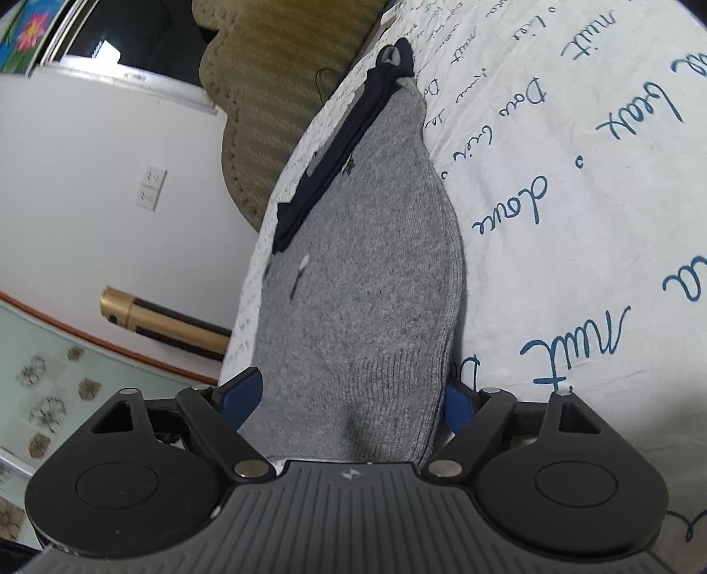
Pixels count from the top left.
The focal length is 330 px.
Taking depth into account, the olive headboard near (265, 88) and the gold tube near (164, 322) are 97.3 cm apart.
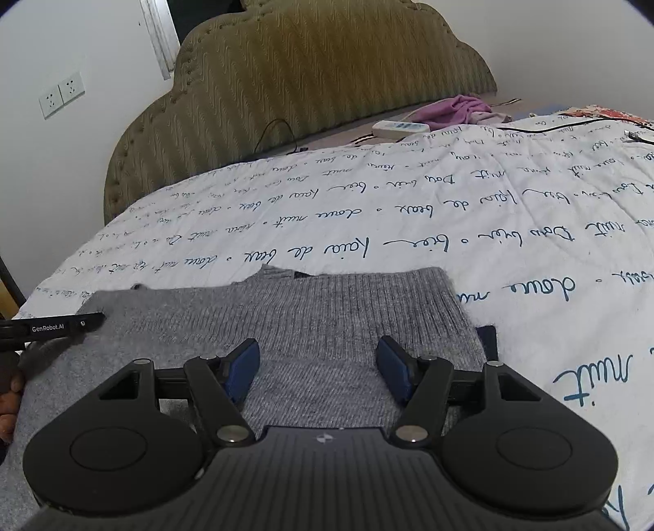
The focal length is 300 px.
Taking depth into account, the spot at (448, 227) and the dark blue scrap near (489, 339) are 13.0 cm apart.
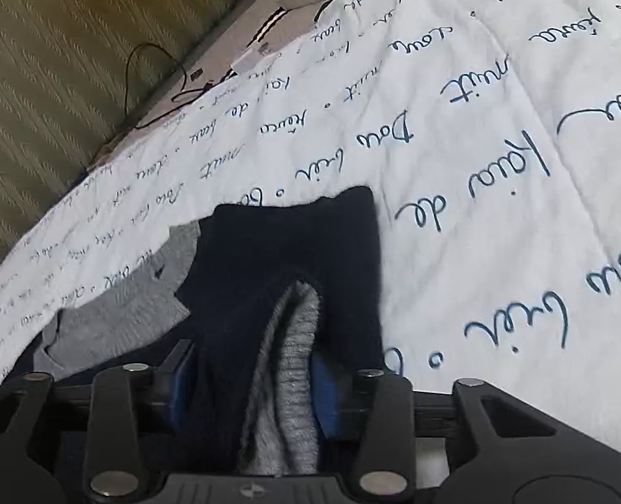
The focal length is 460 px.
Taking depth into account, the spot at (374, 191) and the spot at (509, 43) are 11.4 cm apart.
